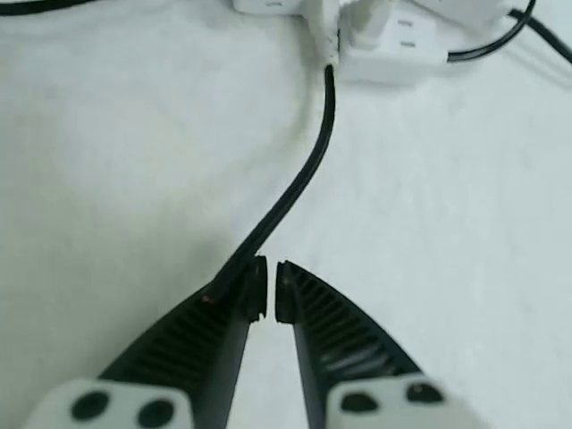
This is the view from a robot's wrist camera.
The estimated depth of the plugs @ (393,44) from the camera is 0.187 metres.
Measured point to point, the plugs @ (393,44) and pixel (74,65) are 0.140 metres apart.
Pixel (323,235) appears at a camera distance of 0.171 metres.
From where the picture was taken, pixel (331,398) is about 0.076 metres away.
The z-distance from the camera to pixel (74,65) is 0.170 metres.
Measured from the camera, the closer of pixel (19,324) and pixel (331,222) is pixel (19,324).
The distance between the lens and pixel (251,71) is 0.187 metres.
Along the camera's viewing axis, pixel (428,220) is 0.183 metres out.
